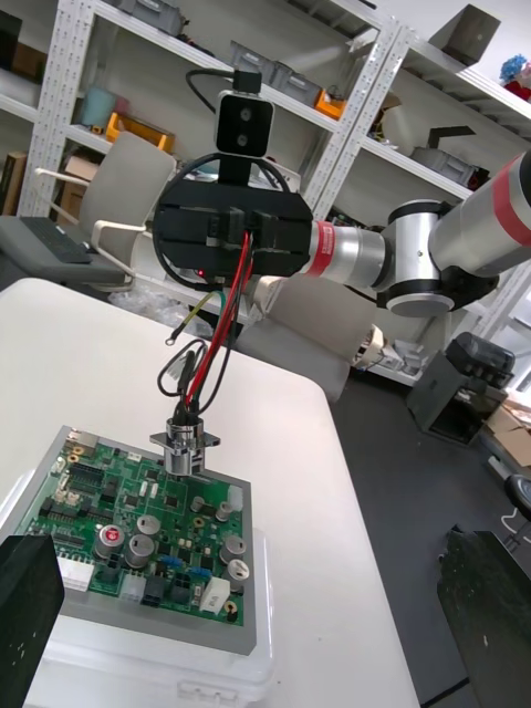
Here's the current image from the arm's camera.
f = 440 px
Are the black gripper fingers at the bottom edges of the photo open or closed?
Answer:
Open
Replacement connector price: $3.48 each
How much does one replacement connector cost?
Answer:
One replacement connector costs $3.48.
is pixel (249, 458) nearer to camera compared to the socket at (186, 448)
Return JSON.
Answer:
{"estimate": false}
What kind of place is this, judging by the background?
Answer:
It looks like a workshop or lab with storage shelves along the wall.
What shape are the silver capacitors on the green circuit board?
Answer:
Round, like short cylinders
